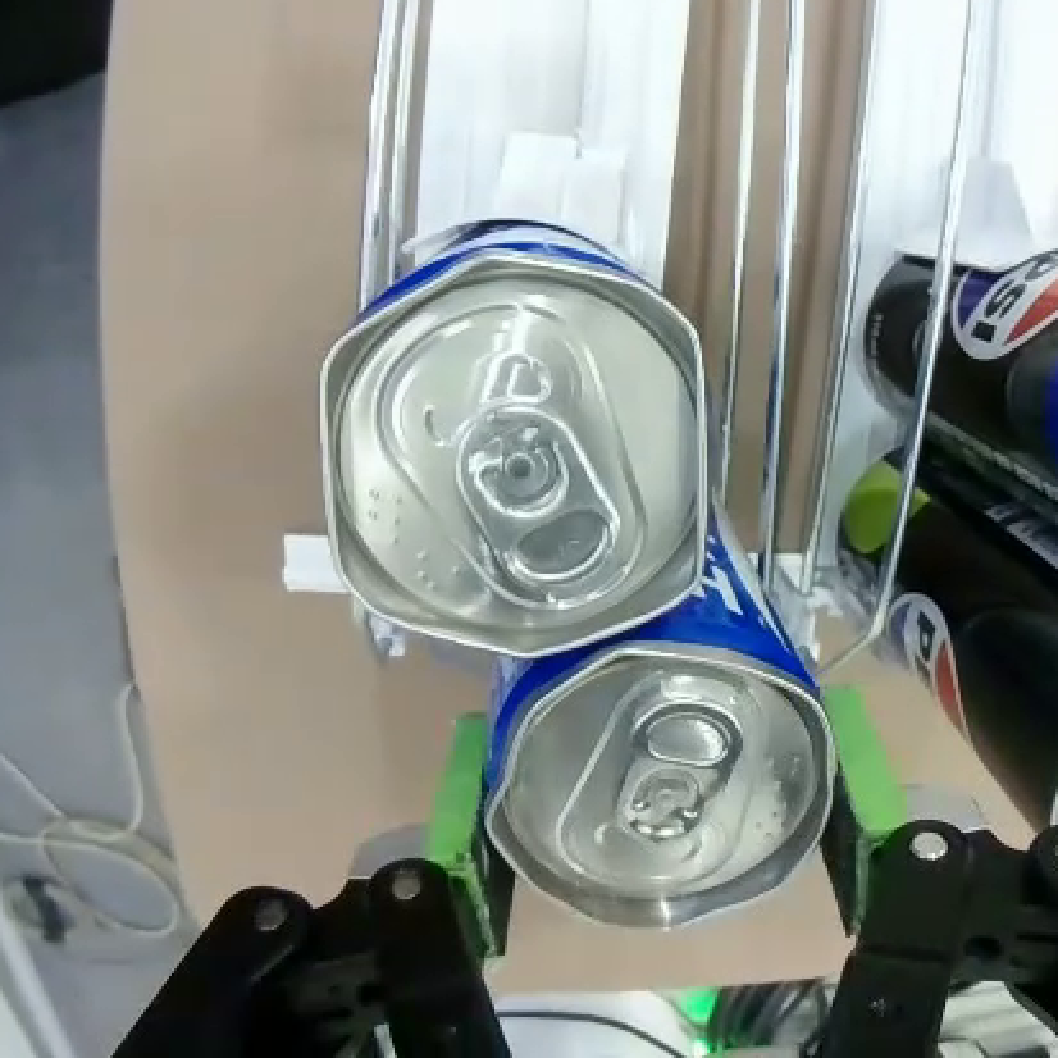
Check whether the blue can @ column 662, row 756 measures more than 11 cm from side to side.
A. Yes
B. No

B

In this picture, how far from the camera is the blue can @ column 662, row 756?
A. 18.6 cm
B. 11.7 cm

B

